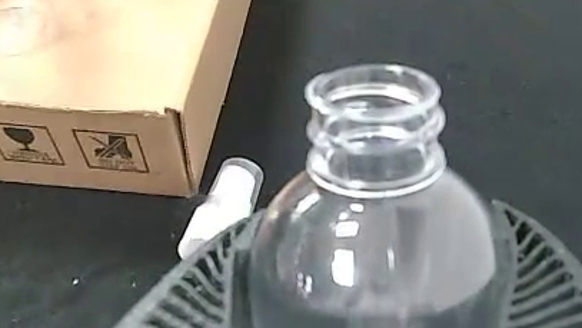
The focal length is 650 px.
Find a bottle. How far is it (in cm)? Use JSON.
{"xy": [376, 284], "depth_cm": 9.6}
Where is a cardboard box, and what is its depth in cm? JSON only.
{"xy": [112, 111], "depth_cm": 21.3}
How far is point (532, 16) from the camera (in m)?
0.322
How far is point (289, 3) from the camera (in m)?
0.320
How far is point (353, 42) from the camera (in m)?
0.305
